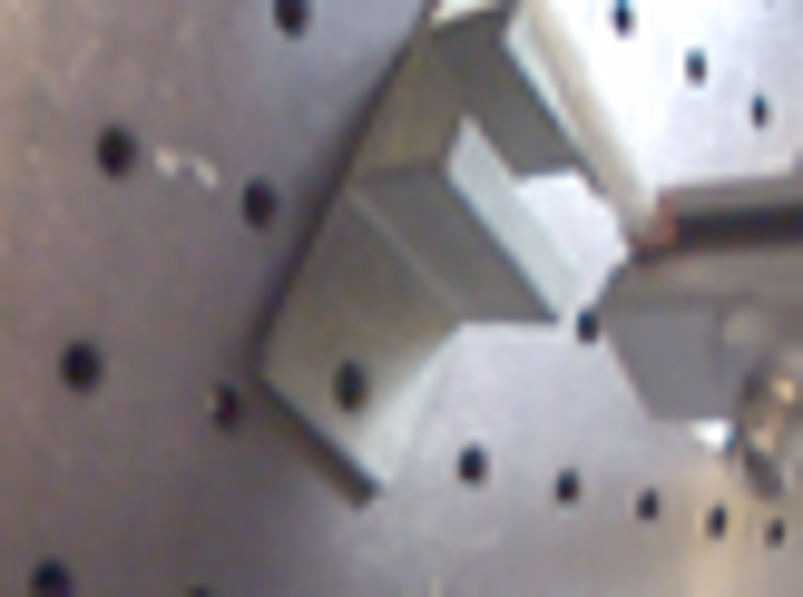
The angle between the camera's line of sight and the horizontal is 55°.
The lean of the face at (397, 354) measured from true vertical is 90°.
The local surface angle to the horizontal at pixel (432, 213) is 90°.
